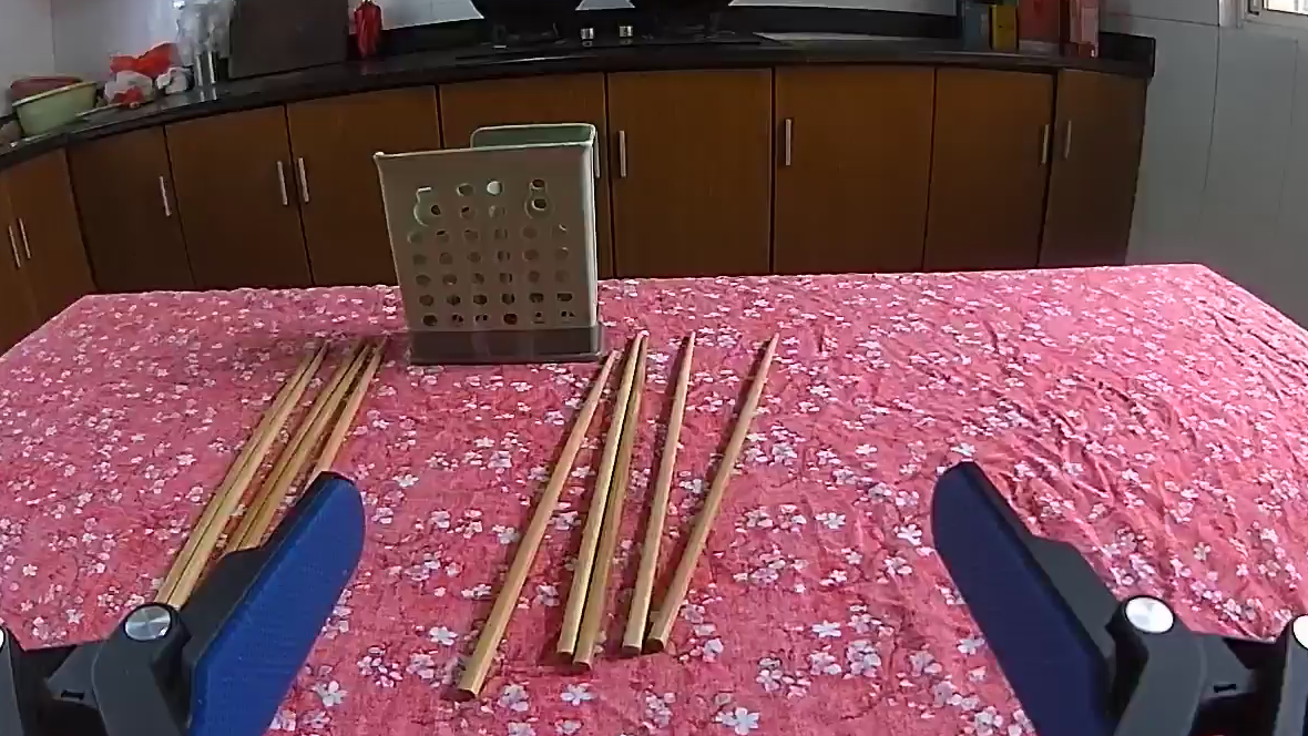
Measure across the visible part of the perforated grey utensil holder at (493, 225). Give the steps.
True size ≈ 12.6 cm
Edge pixels: (392, 248), (595, 241)
Apparent size = √((595 - 392)² + (248 - 241)²) = 203 px
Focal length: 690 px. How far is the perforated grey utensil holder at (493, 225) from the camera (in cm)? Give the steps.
Distance = focal length × true size / apparent size = 690 × 12.6 / 203 = 42.8 cm
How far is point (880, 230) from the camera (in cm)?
161.1
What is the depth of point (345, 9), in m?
1.761
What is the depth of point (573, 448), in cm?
33.5
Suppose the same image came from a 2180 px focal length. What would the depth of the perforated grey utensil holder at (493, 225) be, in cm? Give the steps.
Distance = focal length × true size / apparent size = 2180 × 12.6 / 203 = 135.3 cm
